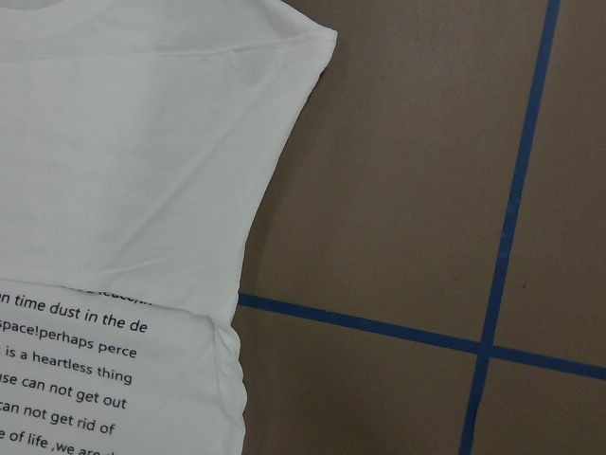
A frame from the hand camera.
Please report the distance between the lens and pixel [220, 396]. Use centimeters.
About 35.1 cm
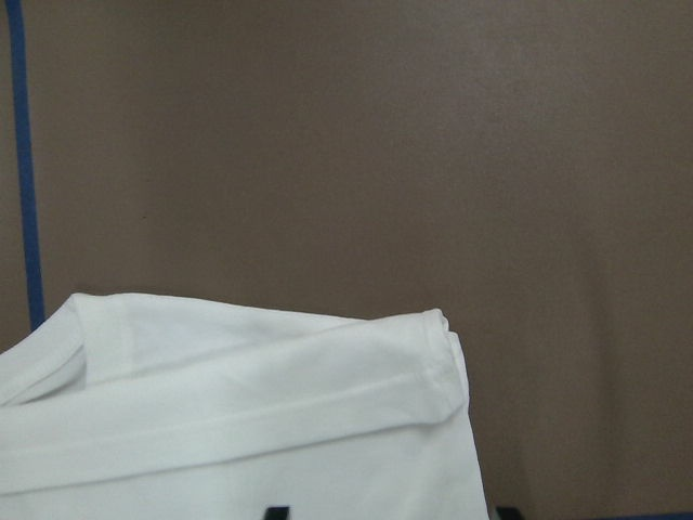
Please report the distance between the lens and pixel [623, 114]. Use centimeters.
About 24.6 cm
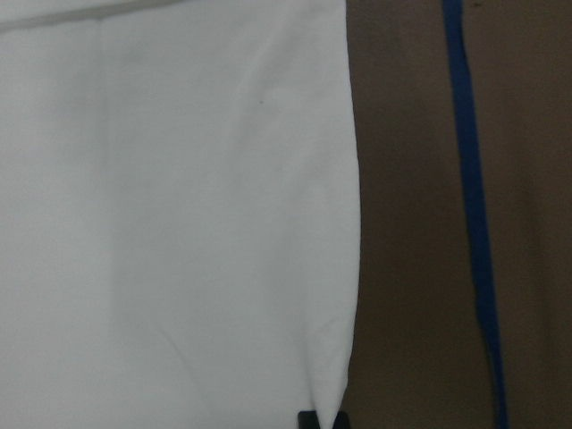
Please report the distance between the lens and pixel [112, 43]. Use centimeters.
About 21.9 cm
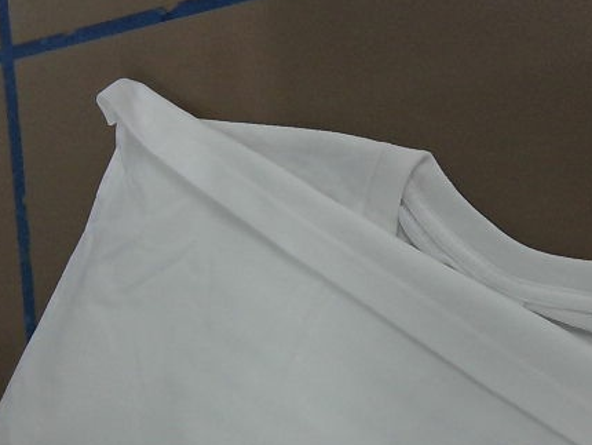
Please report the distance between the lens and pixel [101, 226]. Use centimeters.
About 42.3 cm
